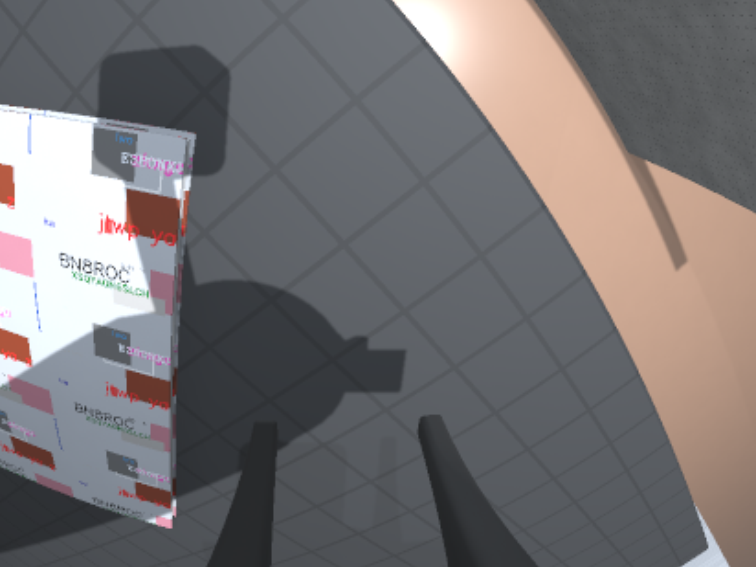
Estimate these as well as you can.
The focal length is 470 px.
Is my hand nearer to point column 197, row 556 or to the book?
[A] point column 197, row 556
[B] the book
B
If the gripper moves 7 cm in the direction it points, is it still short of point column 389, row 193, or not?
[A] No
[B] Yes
A
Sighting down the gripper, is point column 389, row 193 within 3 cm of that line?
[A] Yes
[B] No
B
